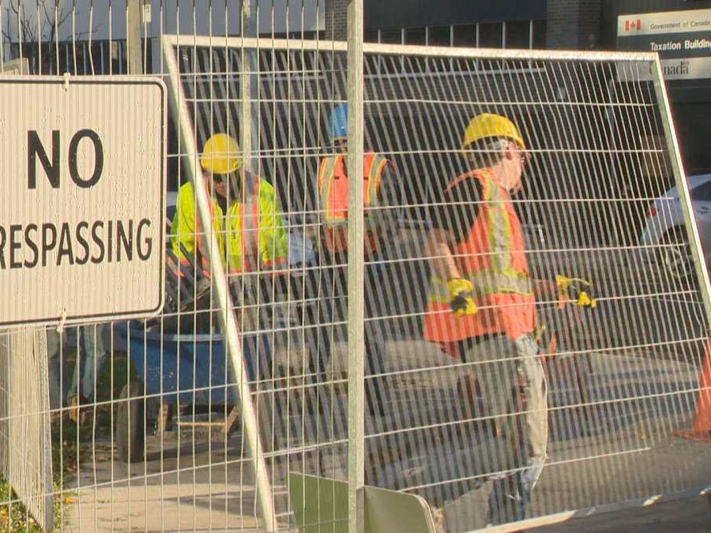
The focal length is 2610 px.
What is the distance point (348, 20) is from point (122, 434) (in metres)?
4.34

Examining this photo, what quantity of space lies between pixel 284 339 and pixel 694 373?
3245mm

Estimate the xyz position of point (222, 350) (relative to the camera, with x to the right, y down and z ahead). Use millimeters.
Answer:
(-630, 400, 12347)

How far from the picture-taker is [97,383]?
16721 mm

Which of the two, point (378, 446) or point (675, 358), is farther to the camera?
point (675, 358)

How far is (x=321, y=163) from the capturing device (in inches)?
358

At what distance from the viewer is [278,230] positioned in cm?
883

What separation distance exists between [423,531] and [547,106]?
277 cm

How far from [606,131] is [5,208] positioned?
4635 millimetres

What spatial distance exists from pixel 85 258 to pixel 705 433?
4.99 m

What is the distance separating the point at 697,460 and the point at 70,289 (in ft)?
16.6

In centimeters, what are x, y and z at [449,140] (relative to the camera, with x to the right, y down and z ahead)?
(36, -48, 984)

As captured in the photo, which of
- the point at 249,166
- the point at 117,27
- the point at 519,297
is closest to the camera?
the point at 249,166

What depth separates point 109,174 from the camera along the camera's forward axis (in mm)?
7455

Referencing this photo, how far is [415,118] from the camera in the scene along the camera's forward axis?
9604 mm

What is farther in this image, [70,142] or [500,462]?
[500,462]

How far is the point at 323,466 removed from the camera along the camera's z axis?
9.14 metres

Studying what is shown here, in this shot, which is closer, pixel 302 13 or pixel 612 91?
pixel 302 13

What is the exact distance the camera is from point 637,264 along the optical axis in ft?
36.6

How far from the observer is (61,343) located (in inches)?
405

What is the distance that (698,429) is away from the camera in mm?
11686

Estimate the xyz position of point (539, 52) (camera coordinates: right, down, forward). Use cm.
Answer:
(74, -86, 1051)

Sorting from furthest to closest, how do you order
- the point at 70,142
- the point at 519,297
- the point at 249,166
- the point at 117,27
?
the point at 117,27 > the point at 519,297 > the point at 249,166 > the point at 70,142
